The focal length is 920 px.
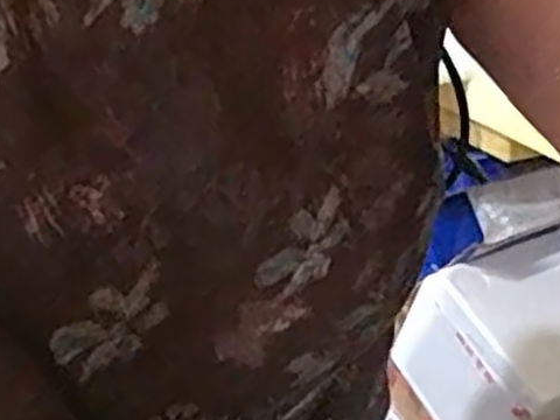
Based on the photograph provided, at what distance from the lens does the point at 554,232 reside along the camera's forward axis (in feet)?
3.477

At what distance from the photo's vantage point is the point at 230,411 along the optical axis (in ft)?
1.018

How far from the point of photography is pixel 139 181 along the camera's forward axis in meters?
0.220

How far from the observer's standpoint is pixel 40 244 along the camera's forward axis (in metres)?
0.212

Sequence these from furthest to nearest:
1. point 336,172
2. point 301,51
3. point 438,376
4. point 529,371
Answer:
point 438,376 > point 529,371 > point 336,172 > point 301,51

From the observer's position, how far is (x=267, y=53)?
224 mm

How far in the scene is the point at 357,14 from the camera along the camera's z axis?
9.17 inches

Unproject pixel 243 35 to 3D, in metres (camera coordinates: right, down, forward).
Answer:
(-0.008, -0.041, 0.216)

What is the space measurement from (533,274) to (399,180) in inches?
30.20

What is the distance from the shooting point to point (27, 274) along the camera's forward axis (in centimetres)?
21.5

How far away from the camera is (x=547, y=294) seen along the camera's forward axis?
3.261 feet

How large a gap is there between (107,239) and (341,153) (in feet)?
0.235

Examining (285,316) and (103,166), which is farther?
(285,316)

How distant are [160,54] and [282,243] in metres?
0.078

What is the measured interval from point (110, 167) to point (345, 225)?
87 mm

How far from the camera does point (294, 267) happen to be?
0.885ft

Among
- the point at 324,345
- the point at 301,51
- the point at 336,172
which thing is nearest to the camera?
the point at 301,51

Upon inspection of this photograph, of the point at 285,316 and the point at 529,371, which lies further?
the point at 529,371

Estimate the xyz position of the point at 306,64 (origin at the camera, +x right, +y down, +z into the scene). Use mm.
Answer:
(7, -37, 236)

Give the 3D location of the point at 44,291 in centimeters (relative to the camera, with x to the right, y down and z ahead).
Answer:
(-5.5, 1.9, 22.2)

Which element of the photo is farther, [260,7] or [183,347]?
[183,347]

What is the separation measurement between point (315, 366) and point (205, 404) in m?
0.040

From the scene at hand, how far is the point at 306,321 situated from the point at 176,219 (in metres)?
0.074
